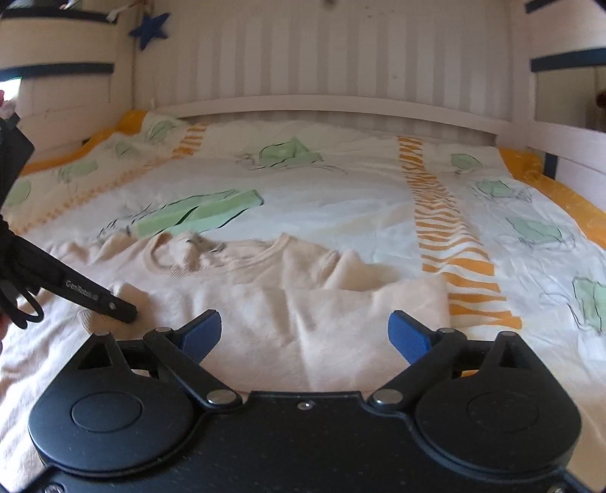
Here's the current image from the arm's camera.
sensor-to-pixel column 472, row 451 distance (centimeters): 3.5
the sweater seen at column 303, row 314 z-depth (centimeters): 21.0
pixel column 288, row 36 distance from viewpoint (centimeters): 90.6
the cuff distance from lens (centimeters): 16.9
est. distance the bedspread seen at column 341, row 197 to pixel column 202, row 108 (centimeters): 90.2
